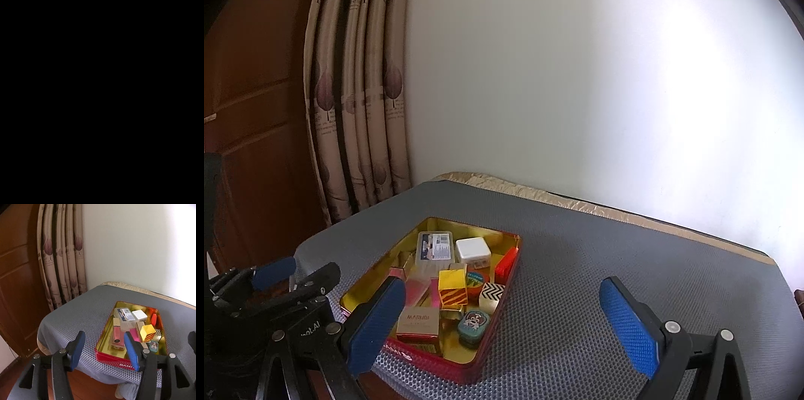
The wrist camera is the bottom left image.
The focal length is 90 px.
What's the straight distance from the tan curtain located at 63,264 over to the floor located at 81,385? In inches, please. 38.7in.
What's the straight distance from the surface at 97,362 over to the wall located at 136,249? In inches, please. 26.7in.
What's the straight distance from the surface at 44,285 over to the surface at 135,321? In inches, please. 26.9in.
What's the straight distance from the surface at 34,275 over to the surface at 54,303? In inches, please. 11.6in.
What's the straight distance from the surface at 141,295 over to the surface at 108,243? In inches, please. 18.6in.
